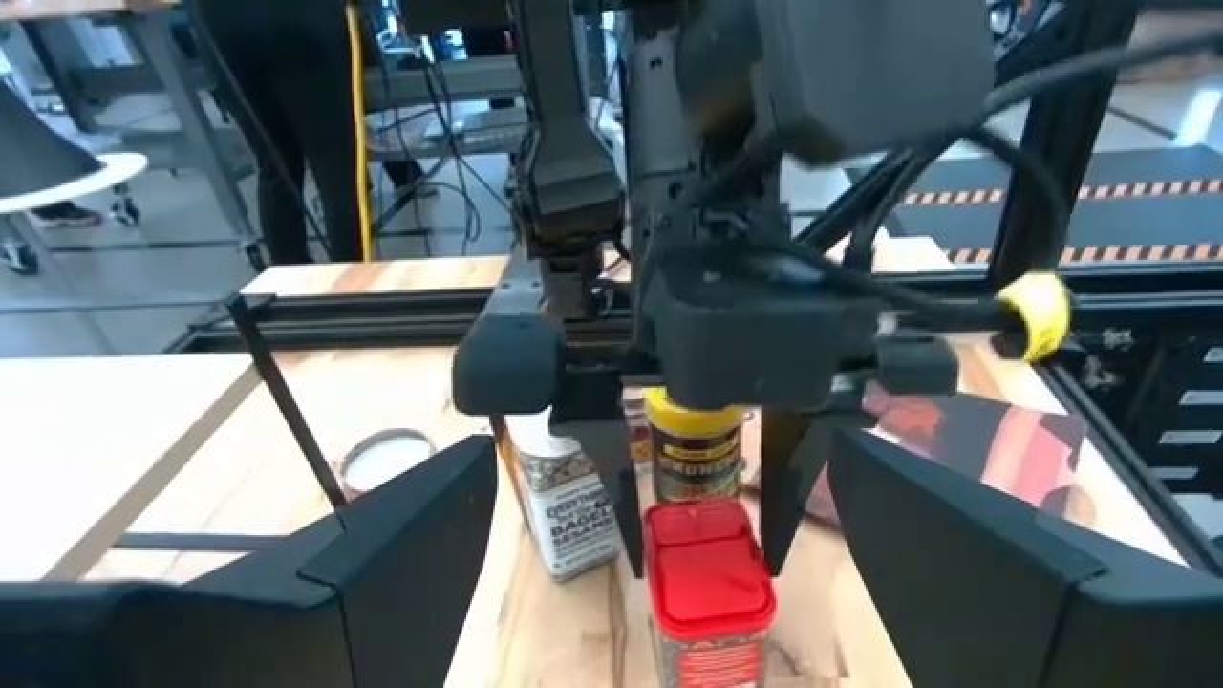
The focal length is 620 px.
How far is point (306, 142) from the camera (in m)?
1.62
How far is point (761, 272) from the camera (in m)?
0.18
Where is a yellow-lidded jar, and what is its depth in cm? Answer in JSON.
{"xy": [694, 436], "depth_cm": 29.8}
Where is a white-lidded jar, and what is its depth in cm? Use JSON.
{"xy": [566, 505], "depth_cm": 30.8}
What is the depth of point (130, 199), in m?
3.40
